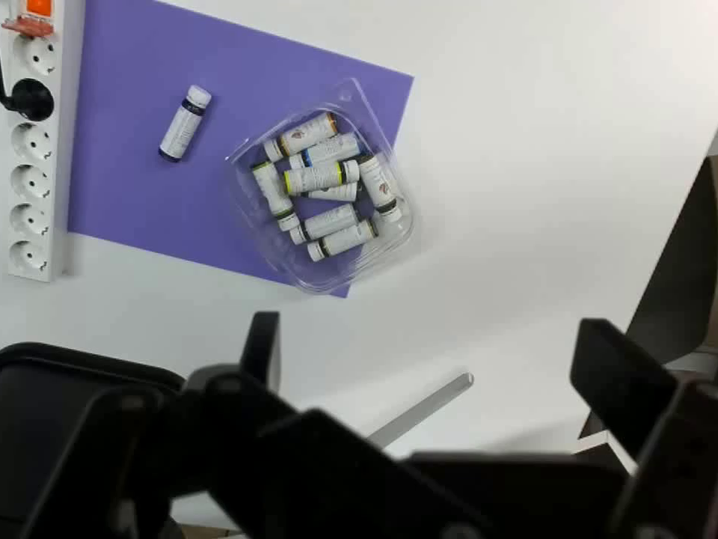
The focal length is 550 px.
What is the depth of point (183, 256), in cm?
63.2
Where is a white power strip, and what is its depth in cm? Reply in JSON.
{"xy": [43, 150], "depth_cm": 55.3}
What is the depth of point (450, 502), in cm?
7.5
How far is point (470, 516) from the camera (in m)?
0.073
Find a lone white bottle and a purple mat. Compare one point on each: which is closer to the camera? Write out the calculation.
Lone white bottle: at (185, 124), depth ≈ 54.6 cm
Purple mat: at (153, 201), depth ≈ 60.5 cm
Depths: 54.6 < 60.5
Closer to the camera: lone white bottle
